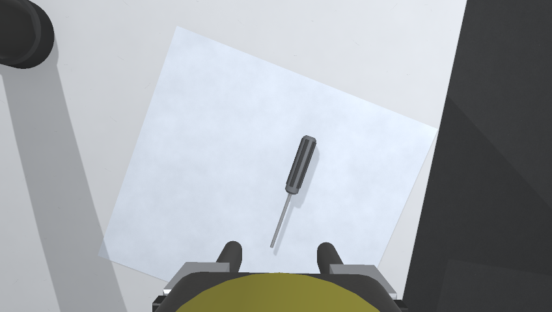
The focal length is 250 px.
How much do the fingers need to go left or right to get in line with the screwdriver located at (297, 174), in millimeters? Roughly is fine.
22 mm right
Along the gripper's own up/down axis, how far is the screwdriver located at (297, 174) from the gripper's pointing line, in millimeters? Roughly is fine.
33 mm up
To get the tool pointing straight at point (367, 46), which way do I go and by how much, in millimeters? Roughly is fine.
116 mm right / 202 mm up
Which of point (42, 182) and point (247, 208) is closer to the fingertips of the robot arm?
Point (247, 208)
